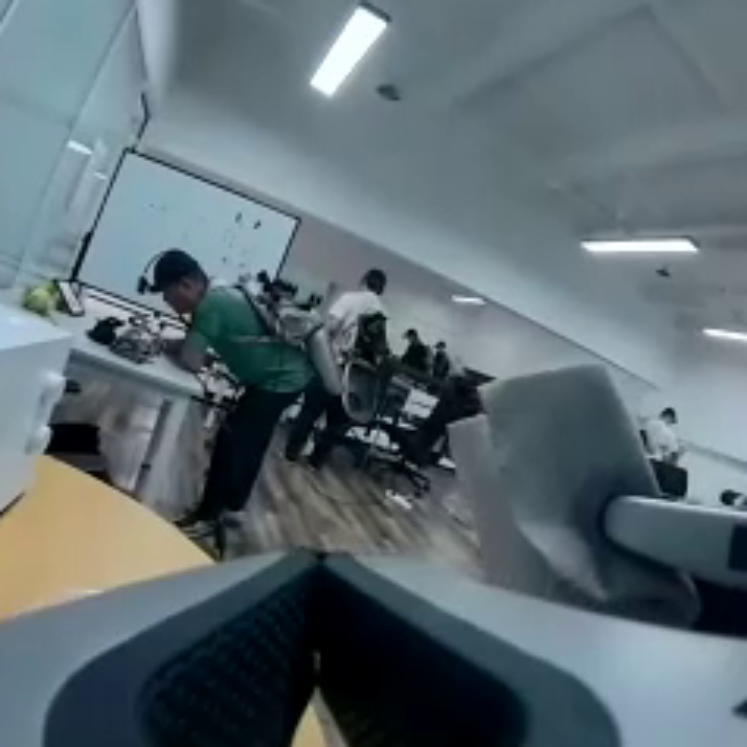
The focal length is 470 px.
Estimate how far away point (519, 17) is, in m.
2.811
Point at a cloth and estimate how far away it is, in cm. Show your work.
Pixel: (252, 356)
Edges: (204, 298), (297, 391)
Apparent size = sqrt((297 - 204)**2 + (391 - 298)**2) = 132 px
Actual size ~ 58.3 cm
Distance = focal length * actual size / apparent size = 470 * 58.3 / 132 = 207.6 cm
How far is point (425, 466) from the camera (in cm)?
428.9
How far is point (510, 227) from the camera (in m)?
4.793
